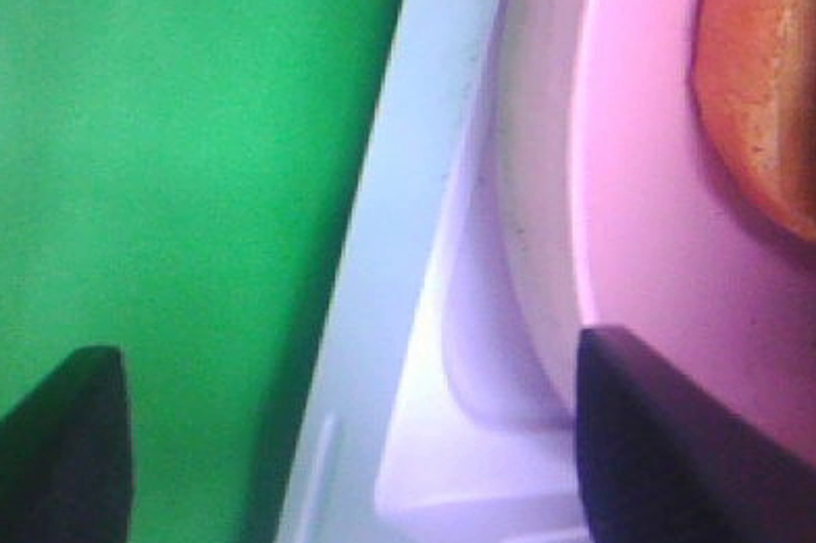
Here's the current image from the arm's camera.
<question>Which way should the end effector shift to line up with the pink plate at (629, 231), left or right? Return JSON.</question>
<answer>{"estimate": "right"}</answer>
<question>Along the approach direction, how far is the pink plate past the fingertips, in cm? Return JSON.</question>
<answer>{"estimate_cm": 11.5}</answer>
